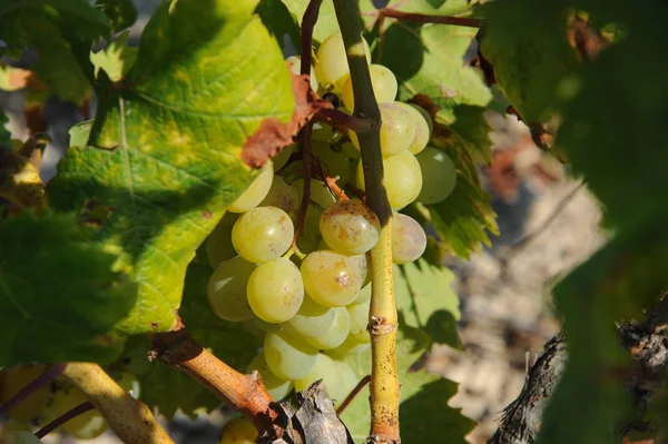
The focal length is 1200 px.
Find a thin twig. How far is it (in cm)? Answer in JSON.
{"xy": [353, 394], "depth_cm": 39.7}
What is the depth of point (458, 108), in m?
0.43
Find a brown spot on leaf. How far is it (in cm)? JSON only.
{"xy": [280, 129], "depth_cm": 31.3}
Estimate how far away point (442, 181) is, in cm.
39.4
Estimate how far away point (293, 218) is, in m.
0.36
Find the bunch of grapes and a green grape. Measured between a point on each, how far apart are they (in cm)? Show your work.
Bunch of grapes: pixel (327, 240), depth ≈ 34.9 cm
Green grape: pixel (399, 178), depth ≈ 36.6 cm
Difference across the image ≈ 2.9 cm
Depth difference = 36.6 - 34.9 = 1.7 cm
Distance = √(difference across the image² + depth difference²) = √(2.9² + 1.7²) = 3.4 cm
